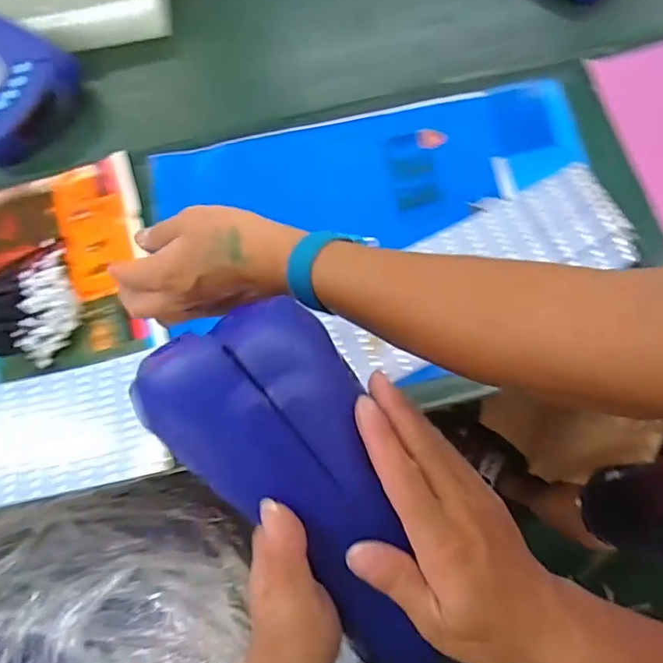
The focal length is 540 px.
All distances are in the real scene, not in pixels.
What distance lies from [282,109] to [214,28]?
0.452ft

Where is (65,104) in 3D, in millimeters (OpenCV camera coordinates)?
(-318, -275, 688)

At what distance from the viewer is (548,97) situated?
0.63m

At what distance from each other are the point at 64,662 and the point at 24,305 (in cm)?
54.8

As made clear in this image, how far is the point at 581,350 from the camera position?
25.4 cm

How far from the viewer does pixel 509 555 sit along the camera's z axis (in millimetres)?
266

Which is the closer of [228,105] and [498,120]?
[498,120]

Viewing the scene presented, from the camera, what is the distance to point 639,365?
23.1 cm

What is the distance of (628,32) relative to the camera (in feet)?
3.33

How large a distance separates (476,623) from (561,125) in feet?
1.89

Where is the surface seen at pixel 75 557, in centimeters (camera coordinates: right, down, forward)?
(-39.2, 35.3, 87.1)

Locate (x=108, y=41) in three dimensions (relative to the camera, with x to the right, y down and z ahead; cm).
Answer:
(-26.4, -34.8, 67.9)

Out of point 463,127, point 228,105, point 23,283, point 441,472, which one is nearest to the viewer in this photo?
point 441,472

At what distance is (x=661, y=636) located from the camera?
0.27m

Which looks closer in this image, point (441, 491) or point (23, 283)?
point (441, 491)

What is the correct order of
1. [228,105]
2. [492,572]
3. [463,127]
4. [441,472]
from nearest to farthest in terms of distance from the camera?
[492,572] → [441,472] → [463,127] → [228,105]

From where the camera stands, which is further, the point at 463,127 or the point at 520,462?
the point at 520,462

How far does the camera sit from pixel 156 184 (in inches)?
26.54

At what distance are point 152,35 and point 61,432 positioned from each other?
49.7 centimetres

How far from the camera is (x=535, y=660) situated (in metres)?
0.25

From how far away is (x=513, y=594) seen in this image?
0.833 feet

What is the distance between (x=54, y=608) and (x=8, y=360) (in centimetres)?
40.0

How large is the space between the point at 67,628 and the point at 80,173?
62.6cm
